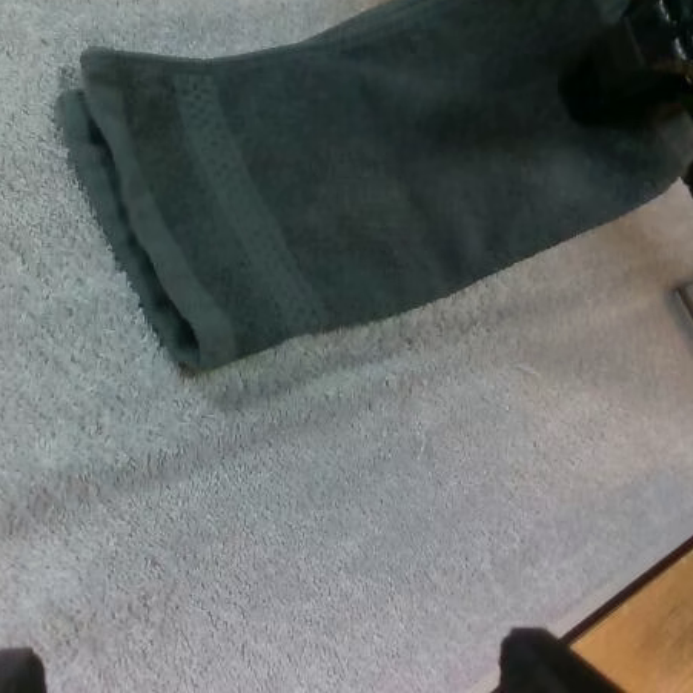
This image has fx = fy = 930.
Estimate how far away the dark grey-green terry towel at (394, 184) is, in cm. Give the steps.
Physical size ≈ 13.0 cm
Opposite edges: (347, 21), (428, 300)
Size in pixels = √((428 - 347)² + (300 - 21)²) = 291 px
Distance from the camera = focal length · physical size / size in pixels = 930 · 13.0 / 291 = 41.5 cm
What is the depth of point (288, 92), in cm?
38.6
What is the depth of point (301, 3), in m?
0.429
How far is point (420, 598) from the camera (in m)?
0.351
